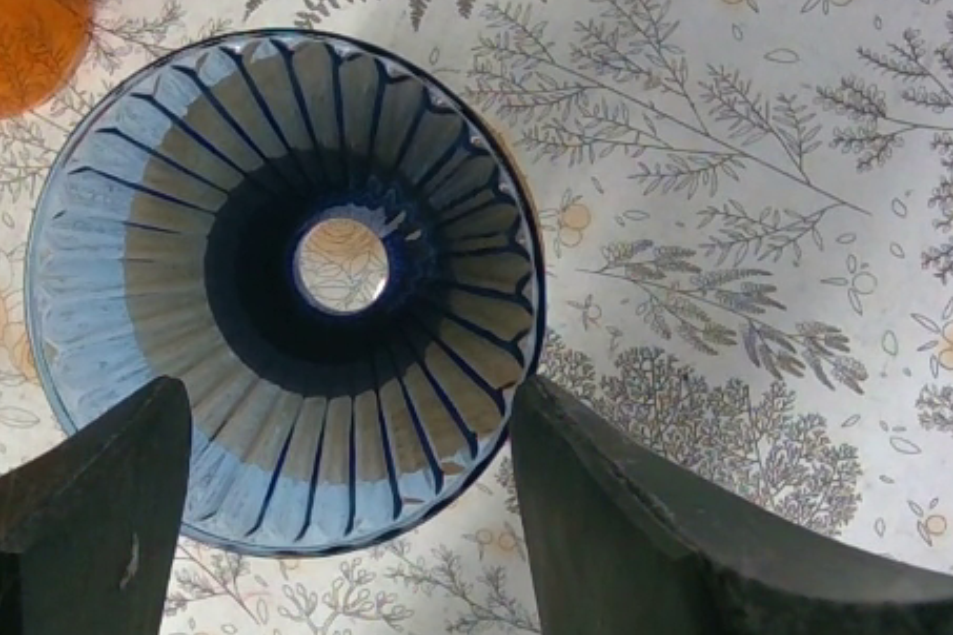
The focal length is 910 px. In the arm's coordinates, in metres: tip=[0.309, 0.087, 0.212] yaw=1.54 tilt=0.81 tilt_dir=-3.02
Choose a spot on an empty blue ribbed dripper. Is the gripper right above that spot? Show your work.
Empty blue ribbed dripper: pixel (293, 282)
Where the gripper would land: (397, 340)
Gap right in the picture ~ -0.028 m
Gap up in the picture ~ 0.012 m
Picture right, in the arm's axes = (cos(yaw), sin(yaw)) = (cos(1.54), sin(1.54)) = (0.031, 1.000)
Picture up, in the arm's axes = (-sin(yaw), cos(yaw)) = (-1.000, 0.031)
Move = gap right * picture right + gap up * picture up = -0.028 * (0.031, 1.000) + 0.012 * (-1.000, 0.031) = (-0.013, -0.028) m
New position = tip + move = (0.309, 0.087) + (-0.013, -0.028) = (0.296, 0.059) m
Distance to move = sqrt((-0.013)**2 + (-0.028)**2) = 0.031 m
Lined up (within 0.02 m)? 0.031 >= 0.02, so no
